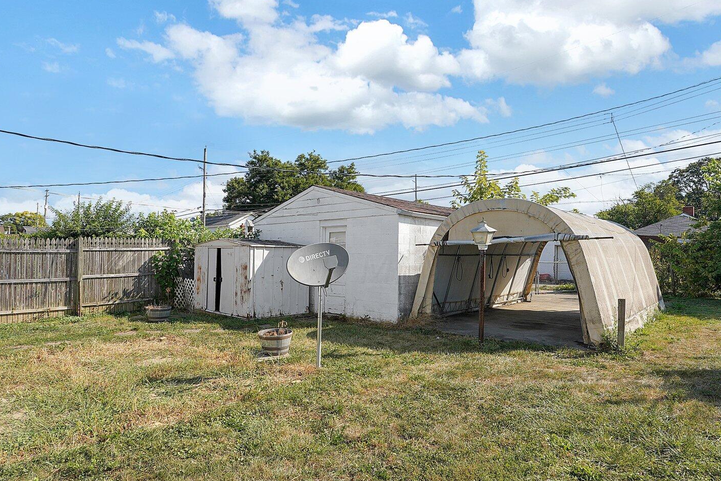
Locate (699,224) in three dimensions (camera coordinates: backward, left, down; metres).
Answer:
(-18.01, -13.01, -0.56)

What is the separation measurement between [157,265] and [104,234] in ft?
17.3

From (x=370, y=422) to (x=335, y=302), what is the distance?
23.8 feet

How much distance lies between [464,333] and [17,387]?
7909 mm

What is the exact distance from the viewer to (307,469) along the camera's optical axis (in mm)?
3501

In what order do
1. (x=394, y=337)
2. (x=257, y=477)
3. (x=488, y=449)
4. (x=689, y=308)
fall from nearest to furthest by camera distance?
1. (x=257, y=477)
2. (x=488, y=449)
3. (x=394, y=337)
4. (x=689, y=308)

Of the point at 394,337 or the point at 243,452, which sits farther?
the point at 394,337

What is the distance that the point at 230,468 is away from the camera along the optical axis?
346cm

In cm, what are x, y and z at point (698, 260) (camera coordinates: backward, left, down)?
(-1750, -1267, 81)

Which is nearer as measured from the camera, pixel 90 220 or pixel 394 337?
pixel 394 337

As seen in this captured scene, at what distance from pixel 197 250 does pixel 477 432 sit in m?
9.63

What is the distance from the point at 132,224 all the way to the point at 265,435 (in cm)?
1568

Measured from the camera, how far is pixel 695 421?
4.70 m

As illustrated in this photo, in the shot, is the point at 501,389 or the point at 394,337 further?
the point at 394,337

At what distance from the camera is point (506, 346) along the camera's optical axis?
8355 mm

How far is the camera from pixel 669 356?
25.3ft

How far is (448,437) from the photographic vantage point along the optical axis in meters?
4.19

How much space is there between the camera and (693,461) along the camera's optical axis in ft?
12.4

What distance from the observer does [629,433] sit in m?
4.37

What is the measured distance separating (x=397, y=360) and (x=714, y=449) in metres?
4.04

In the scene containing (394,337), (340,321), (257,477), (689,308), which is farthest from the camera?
(689,308)

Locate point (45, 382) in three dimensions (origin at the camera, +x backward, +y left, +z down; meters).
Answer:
(-5.50, 4.17, 1.87)

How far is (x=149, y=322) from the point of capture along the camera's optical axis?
10140 mm
